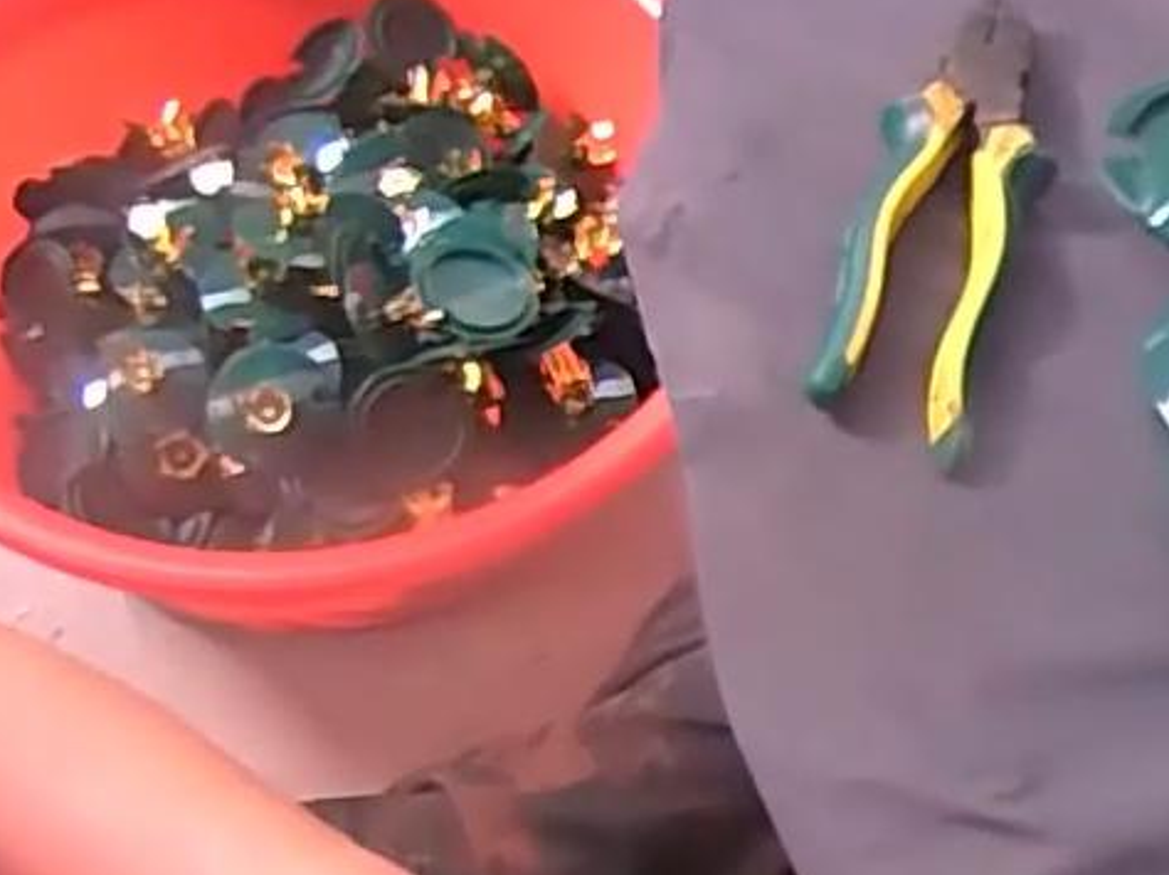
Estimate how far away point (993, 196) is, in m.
0.486
